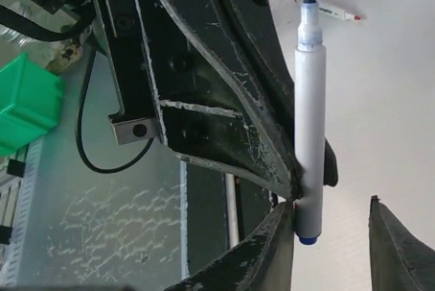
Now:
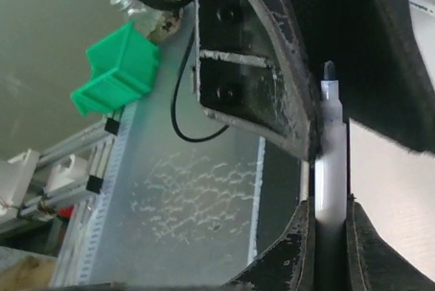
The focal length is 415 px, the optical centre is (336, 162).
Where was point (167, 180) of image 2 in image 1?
[85, 217]
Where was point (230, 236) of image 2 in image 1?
[160, 266]
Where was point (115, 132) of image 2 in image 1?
[20, 173]
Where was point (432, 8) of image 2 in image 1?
[337, 10]
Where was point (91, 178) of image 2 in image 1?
out of view
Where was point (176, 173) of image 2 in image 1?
[95, 208]
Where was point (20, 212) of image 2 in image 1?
out of view
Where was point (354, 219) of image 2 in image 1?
on the gripper
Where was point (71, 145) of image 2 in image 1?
out of view
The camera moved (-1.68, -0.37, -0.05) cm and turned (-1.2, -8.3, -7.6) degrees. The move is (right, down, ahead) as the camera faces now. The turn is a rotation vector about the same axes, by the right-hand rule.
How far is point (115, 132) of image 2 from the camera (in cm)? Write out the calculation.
Match in image 1: (20, 173)
Lens distortion: too large to triangulate
Estimated depth ≈ 78.6 cm
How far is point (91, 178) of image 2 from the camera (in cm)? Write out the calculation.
Match in image 1: out of view, so can't triangulate
Estimated depth ≈ 72.2 cm
